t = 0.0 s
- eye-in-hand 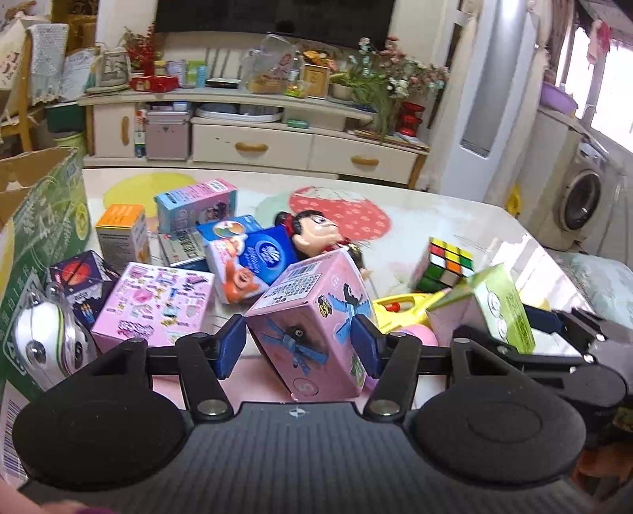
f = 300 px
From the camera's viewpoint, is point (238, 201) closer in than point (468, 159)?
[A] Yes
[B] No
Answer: A
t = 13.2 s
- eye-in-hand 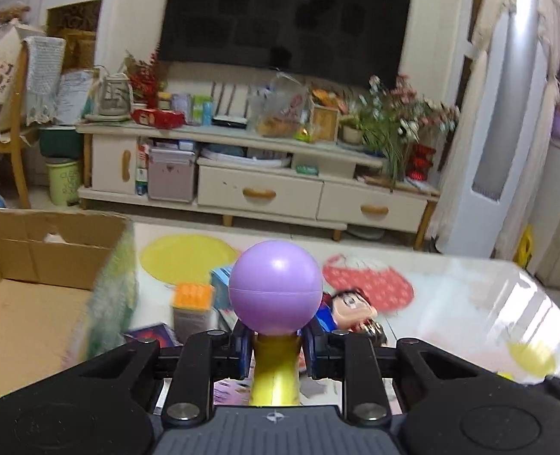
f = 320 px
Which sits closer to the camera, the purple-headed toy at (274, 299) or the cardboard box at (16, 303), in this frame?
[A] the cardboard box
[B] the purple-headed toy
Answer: B
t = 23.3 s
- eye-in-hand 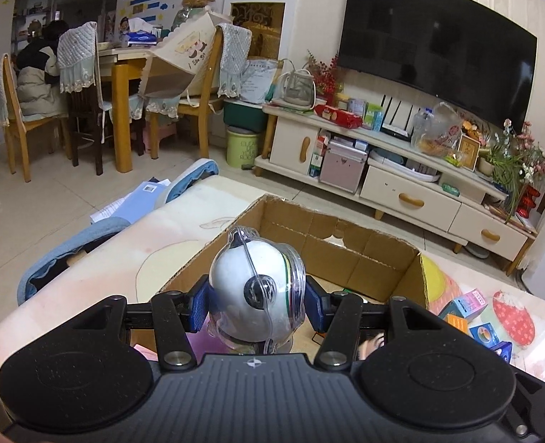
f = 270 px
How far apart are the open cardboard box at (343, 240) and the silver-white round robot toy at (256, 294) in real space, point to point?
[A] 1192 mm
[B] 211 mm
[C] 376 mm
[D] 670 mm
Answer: B
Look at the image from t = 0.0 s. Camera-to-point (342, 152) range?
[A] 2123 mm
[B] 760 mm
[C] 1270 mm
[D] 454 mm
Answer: C
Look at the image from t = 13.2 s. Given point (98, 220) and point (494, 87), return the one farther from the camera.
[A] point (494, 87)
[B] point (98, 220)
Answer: A
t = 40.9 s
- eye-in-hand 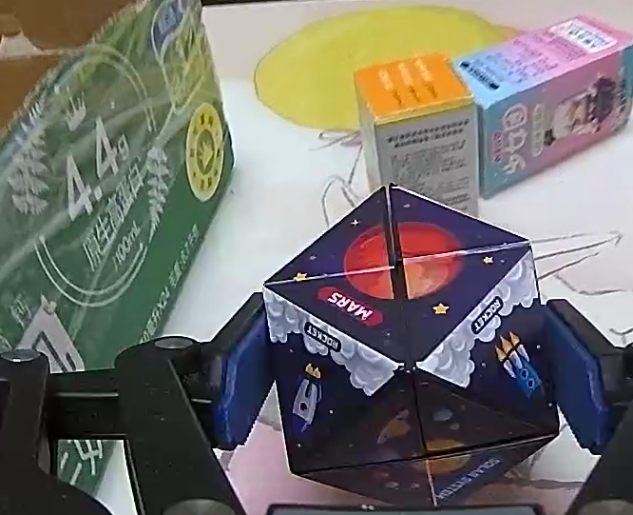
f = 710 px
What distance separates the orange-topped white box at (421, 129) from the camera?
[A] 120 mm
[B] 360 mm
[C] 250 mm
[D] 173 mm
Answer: C
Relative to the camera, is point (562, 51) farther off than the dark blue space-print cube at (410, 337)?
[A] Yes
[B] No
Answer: A
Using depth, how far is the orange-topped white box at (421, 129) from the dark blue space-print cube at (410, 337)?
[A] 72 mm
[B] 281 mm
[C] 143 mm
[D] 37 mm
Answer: C
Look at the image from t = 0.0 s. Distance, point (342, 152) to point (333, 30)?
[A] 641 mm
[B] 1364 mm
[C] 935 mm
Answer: A
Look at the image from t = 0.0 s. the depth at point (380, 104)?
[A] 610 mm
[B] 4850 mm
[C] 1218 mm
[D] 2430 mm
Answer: C
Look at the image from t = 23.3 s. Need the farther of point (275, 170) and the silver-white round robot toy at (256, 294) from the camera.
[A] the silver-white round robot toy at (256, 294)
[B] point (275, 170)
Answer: B
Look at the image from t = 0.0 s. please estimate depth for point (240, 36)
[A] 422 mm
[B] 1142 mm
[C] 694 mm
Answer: B
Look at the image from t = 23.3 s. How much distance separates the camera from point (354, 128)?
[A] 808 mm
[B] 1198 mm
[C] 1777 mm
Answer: B
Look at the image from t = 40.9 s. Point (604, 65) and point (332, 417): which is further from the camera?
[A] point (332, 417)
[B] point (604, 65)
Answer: B
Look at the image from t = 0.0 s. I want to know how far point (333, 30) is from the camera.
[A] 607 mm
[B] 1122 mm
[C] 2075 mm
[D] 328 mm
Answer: B
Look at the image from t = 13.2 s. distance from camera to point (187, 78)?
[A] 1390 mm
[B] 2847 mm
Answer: A
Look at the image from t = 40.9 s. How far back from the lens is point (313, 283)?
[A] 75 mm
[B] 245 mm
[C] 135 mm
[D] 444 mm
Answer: C
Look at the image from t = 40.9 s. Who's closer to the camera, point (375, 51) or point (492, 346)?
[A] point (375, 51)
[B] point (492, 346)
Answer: B
